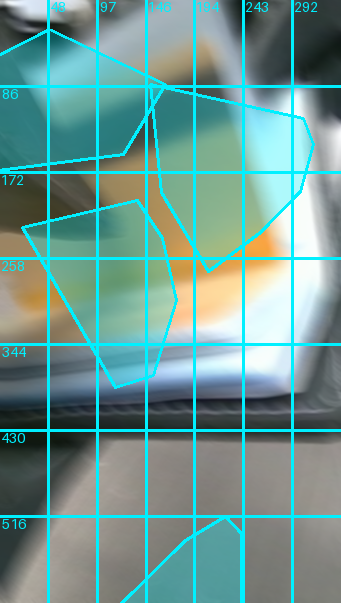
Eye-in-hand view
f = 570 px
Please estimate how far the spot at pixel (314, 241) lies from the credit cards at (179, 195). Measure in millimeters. 33 millimeters
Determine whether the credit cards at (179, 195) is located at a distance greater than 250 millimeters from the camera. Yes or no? No
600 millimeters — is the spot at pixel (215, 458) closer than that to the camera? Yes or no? Yes
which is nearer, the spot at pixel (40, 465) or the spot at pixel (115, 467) The spot at pixel (40, 465)
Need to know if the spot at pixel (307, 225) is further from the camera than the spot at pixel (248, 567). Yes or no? No
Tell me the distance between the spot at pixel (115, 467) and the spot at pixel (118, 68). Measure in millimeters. 193 millimeters
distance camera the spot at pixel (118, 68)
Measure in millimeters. 138 millimeters
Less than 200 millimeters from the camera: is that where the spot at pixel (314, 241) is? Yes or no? Yes
